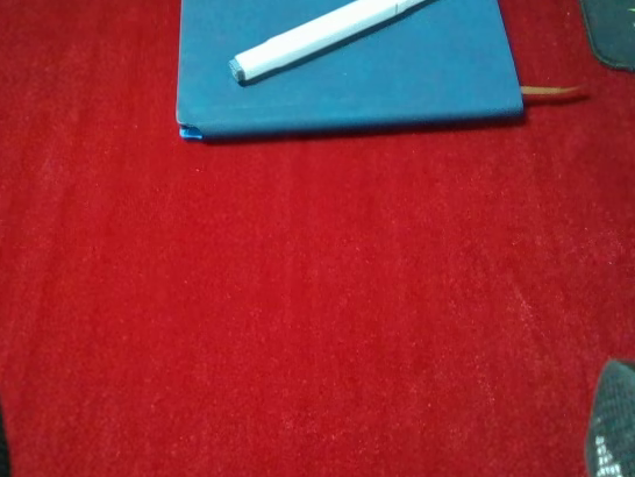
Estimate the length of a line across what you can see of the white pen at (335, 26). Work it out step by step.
Actual span ≈ 2.0 cm
Edges: (329, 11), (342, 41)
Apparent span = sqrt((342 - 329)^2 + (41 - 11)^2) = 33 px
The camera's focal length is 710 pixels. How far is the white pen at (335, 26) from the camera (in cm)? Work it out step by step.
Distance from the camera = focal length * actual span / apparent span = 710 * 2.0 / 33 = 43.0 cm
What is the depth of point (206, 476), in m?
0.339
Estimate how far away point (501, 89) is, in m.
0.431
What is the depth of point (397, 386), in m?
0.354
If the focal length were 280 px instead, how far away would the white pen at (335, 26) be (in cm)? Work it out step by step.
Distance from the camera = focal length * actual span / apparent span = 280 * 2.0 / 33 = 17.0 cm
